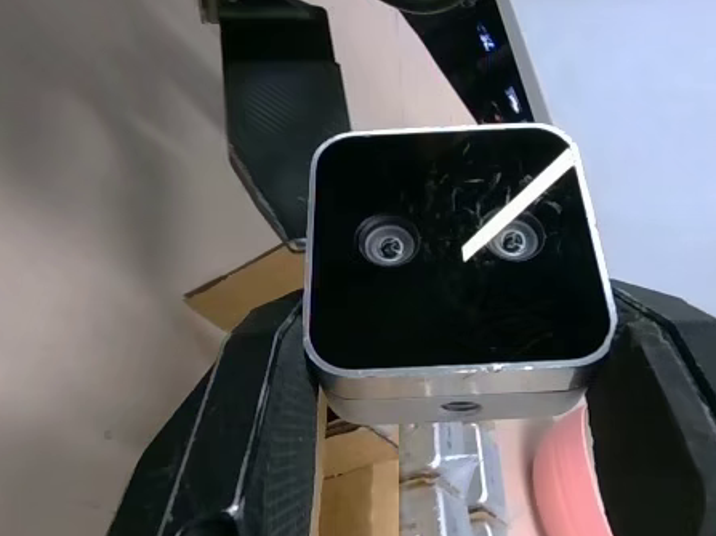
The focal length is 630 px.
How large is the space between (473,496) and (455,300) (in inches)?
7.80

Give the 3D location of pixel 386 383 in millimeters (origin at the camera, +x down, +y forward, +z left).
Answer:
(15, 85, -4)

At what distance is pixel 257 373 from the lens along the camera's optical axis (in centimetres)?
7.6

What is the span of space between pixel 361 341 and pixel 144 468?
0.03 m

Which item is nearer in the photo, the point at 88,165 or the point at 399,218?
the point at 399,218

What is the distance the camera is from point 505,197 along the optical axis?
9.6 cm

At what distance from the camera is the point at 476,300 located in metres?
0.09

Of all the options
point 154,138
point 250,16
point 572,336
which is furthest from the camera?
point 154,138

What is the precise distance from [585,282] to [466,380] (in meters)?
0.02

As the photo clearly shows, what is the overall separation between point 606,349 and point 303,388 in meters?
0.04

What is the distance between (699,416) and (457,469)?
0.673 feet

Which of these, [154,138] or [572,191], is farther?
[154,138]

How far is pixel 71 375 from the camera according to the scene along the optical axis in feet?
0.60

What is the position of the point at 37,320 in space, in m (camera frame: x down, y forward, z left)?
(0.015, 0.181, 0.089)

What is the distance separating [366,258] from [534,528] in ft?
1.31

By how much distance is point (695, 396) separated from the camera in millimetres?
65

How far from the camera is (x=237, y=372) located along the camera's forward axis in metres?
0.08

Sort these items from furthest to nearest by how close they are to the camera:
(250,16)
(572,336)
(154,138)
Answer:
(154,138) → (250,16) → (572,336)

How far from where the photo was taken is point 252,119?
6.05 inches

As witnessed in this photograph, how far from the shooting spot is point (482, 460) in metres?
0.28

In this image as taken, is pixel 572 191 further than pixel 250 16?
No

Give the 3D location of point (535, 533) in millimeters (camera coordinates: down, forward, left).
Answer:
(182, 429, -122)

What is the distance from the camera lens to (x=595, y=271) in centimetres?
8.8
